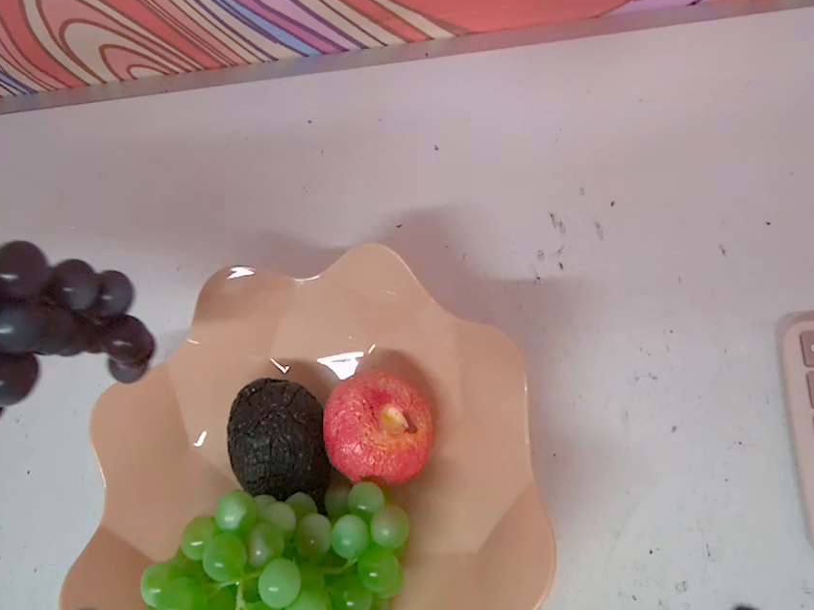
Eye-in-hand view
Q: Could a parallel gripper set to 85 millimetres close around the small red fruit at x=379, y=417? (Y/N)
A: Y.
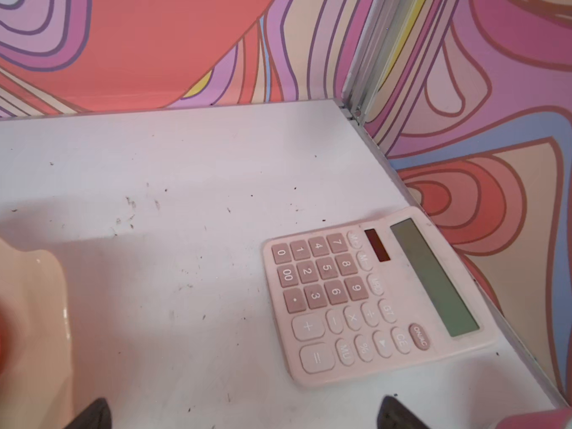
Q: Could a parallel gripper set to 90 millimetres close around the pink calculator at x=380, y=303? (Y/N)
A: N.
